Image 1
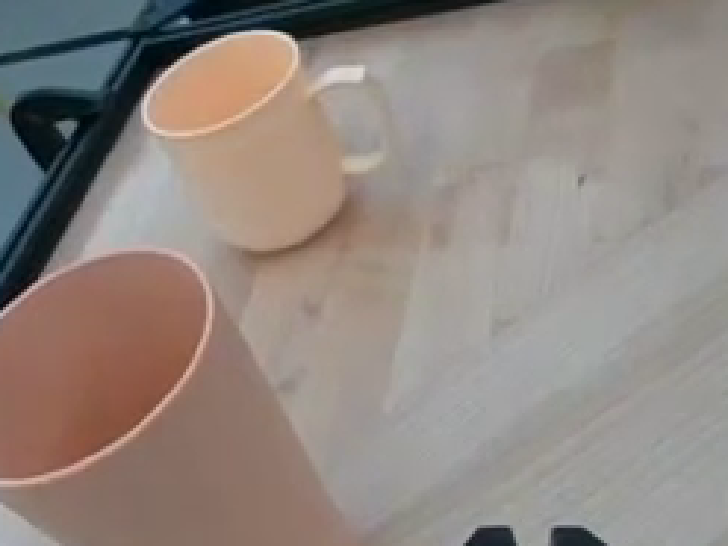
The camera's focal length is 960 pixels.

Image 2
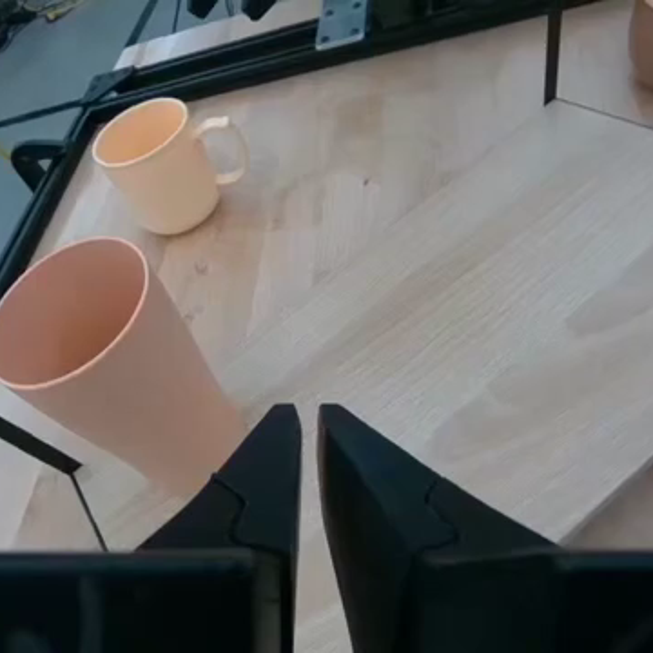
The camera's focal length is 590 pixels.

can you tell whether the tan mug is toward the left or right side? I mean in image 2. Left
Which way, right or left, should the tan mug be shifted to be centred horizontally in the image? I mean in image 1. Right
